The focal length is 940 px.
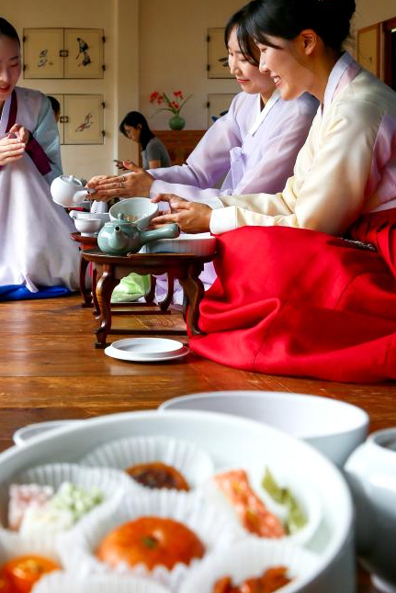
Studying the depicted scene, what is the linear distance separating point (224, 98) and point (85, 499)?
11.8 metres

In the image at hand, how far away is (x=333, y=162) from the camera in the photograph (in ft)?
9.10

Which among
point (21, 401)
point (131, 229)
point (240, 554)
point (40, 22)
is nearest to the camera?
point (240, 554)

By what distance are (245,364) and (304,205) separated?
0.52m

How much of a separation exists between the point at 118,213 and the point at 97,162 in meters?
8.97

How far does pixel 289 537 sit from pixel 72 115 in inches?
467

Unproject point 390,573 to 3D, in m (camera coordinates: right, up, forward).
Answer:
(0.13, -0.19, 0.65)

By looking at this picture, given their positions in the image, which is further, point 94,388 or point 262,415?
point 94,388

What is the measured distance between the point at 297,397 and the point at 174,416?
0.64 feet

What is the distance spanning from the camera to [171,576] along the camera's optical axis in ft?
1.83

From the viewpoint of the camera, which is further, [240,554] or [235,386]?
[235,386]

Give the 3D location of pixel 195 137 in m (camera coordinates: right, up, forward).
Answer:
(-0.04, 2.00, 11.92)

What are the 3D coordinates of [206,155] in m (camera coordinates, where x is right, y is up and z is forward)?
(0.04, 0.65, 4.36)

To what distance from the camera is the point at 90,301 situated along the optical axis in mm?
4314

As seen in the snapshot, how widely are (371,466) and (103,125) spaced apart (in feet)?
38.6

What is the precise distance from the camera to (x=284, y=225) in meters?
2.98

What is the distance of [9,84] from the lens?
462 cm

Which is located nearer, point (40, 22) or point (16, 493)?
point (16, 493)

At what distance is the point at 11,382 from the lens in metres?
2.60

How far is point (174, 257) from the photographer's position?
3.04m

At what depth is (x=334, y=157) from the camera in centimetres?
277

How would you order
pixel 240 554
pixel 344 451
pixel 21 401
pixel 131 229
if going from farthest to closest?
pixel 131 229 > pixel 21 401 > pixel 344 451 > pixel 240 554

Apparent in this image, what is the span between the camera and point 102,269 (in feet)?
10.4
